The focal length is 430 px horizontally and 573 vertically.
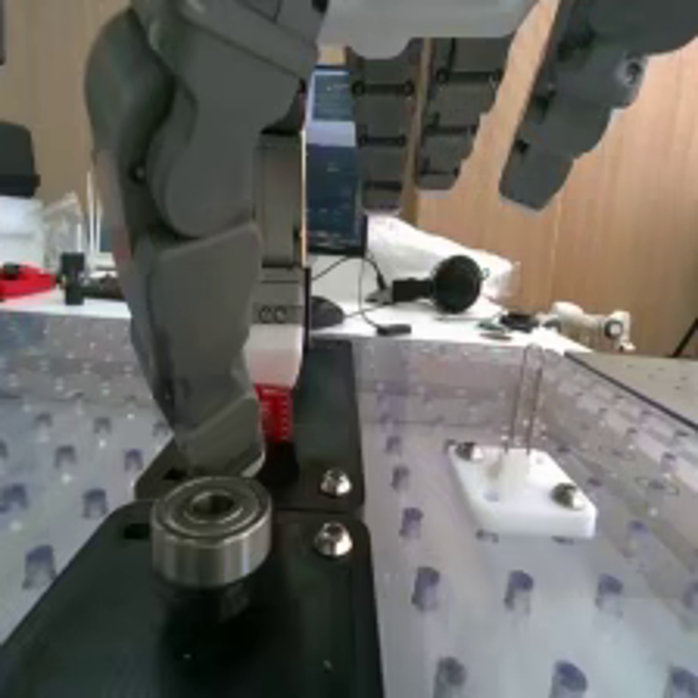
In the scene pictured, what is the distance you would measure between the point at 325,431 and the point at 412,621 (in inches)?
3.03

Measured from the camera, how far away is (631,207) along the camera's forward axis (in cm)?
259.7

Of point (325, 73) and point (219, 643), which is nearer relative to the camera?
point (219, 643)

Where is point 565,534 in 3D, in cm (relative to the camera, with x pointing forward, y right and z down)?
(13.1, 6.5, 4.4)

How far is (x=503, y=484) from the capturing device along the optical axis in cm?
14.3

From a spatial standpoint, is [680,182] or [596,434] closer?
[596,434]

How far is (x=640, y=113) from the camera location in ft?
8.305

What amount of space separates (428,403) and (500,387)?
2.40 inches

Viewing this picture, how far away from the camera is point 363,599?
0.092 meters

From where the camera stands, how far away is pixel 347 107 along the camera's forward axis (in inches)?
37.67

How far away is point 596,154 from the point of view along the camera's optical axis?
2533mm

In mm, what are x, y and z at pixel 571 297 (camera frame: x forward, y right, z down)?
(2632, 1352, -233)

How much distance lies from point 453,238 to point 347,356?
2.363m

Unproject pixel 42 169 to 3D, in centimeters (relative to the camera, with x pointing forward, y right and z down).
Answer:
(264.1, -194.4, -83.6)

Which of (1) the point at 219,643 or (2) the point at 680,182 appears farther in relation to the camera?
(2) the point at 680,182

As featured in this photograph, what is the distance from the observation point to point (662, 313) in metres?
2.703

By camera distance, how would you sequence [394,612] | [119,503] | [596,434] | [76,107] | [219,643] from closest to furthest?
1. [219,643]
2. [394,612]
3. [119,503]
4. [596,434]
5. [76,107]

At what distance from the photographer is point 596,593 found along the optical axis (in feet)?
0.366

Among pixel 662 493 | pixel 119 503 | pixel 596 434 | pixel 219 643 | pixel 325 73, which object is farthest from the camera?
pixel 325 73

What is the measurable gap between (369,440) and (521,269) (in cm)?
261.4

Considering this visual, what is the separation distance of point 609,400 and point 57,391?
303 millimetres

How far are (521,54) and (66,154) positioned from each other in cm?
276.2

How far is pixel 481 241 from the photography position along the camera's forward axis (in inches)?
99.05
